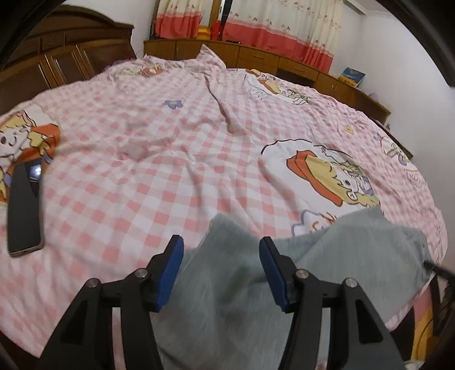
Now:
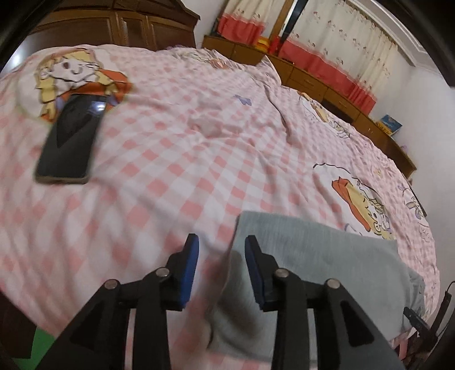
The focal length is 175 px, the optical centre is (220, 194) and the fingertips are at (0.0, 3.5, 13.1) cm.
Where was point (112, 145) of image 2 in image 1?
[52, 206]
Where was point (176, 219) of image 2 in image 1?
[100, 266]
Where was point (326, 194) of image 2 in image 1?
[274, 181]
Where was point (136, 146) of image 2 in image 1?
[68, 201]
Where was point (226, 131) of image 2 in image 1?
[154, 148]
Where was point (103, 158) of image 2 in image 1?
[48, 222]
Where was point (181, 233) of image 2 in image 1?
[107, 276]
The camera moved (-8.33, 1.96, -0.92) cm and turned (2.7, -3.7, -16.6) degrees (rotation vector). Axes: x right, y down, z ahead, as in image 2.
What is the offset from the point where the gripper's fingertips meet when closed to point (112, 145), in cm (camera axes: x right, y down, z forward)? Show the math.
In image 1: (52, 206)
Lens distortion: too large to triangulate
Depth: about 17.6 cm
Right of the camera: about -13.0 cm
Down from the camera: about -5.9 cm
From the fingertips = (right, down, depth) - fingertips = (-13.0, -5.9, 17.6) - (0.0, 3.5, 13.1) = (-13.0, -9.4, 4.5) cm
Is that point where the fingertips would close? no
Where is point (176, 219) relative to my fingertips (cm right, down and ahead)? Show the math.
In image 1: (100, 266)
Lens distortion: too large to triangulate
Depth: about 14.0 cm
Right of the camera = (x - centre x) * depth / focal length = (176 - 220) * 14.0 / 175 = -3.5 cm
Down from the camera = (y - centre y) * depth / focal length = (219 - 194) * 14.0 / 175 = 2.0 cm
From the fingertips = (right, down, depth) - fingertips = (-3.5, 2.0, 14.0) - (0.0, 3.5, 13.1) = (-3.5, -1.5, 0.9) cm
Is that point where the fingertips would close? maybe
